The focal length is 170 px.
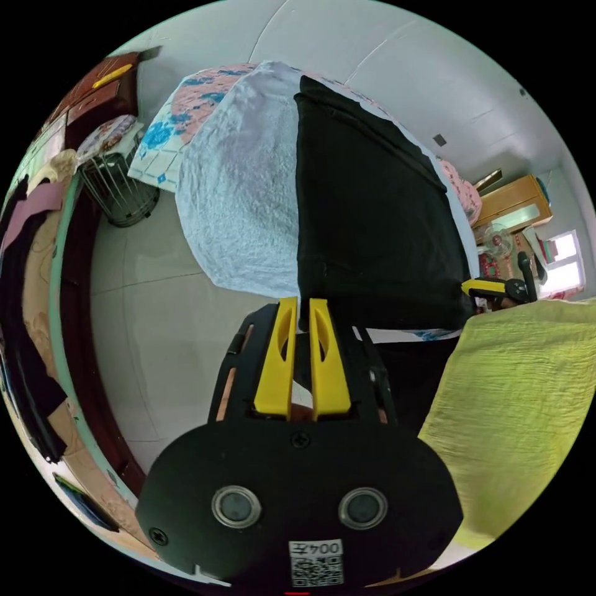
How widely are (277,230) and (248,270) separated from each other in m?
0.086

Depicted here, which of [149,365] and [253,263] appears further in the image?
[149,365]

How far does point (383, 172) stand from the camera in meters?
0.387

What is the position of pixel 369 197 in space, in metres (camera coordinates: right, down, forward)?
(0.152, -0.233, 0.328)

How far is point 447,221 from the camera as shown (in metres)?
0.538

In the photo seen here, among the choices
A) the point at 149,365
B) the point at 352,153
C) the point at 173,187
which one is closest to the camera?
the point at 173,187

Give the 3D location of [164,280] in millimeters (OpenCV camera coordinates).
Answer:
(-1061, -187, 1134)

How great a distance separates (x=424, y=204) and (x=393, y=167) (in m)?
0.167

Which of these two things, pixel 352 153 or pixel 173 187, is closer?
pixel 173 187

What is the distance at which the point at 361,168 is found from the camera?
34.2 centimetres

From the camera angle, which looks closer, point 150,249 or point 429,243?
point 429,243

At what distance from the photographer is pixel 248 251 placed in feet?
0.824

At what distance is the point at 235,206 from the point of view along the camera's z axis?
0.720 ft

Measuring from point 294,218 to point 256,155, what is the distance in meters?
0.145

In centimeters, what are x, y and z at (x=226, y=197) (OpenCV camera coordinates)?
(-10.6, -15.3, 21.5)

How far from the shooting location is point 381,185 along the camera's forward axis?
14.29 inches

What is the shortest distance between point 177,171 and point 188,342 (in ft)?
3.971

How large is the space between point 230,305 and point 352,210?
1.157 metres

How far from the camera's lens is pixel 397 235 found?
346mm

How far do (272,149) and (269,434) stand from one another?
40.4 cm

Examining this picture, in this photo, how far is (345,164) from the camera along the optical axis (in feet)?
1.048

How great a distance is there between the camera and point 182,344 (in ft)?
3.625

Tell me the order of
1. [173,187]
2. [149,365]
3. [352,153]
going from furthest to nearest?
[149,365]
[352,153]
[173,187]
